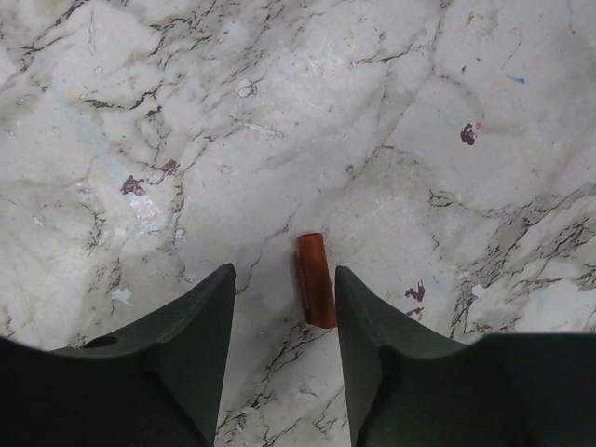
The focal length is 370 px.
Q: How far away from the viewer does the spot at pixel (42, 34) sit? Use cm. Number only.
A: 13.9
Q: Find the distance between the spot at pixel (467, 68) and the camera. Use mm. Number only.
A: 169
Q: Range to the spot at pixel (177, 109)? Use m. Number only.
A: 0.149
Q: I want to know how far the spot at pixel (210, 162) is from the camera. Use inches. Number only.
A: 6.1
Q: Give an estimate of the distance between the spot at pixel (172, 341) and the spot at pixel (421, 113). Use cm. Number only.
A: 14.4
